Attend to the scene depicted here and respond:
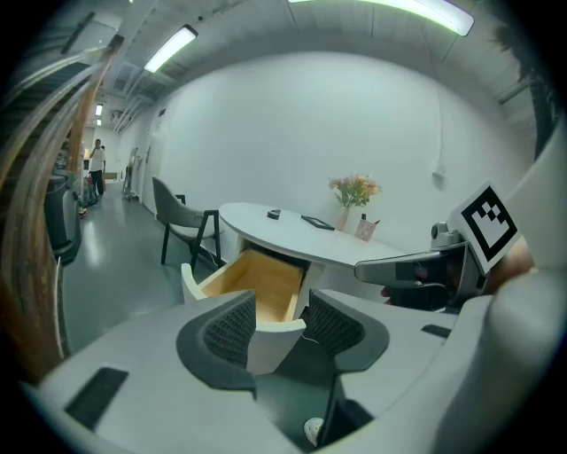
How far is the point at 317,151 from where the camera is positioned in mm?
830

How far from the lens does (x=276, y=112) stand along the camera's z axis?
0.890 meters

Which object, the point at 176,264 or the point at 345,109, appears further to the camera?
the point at 176,264

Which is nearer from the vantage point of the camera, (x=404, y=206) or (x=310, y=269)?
(x=310, y=269)

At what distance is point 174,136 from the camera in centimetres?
143.0

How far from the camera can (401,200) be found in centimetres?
68.9

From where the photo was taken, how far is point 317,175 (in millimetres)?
852

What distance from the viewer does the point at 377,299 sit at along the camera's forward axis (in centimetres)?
75.6

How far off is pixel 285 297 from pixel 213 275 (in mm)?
272

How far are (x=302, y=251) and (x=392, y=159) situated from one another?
89.0 centimetres

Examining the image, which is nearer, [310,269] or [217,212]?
[310,269]

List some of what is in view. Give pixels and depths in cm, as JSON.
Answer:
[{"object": "drawer", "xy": [257, 284], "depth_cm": 48.9}]

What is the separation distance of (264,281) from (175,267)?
3.730 ft

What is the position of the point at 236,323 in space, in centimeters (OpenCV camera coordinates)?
(-2.8, 6.1, 6.9)

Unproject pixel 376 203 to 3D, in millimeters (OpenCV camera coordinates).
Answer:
(595, -134, 750)

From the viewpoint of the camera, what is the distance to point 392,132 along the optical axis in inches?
25.12

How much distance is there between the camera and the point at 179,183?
1.425m

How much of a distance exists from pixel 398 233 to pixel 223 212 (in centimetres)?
100.4
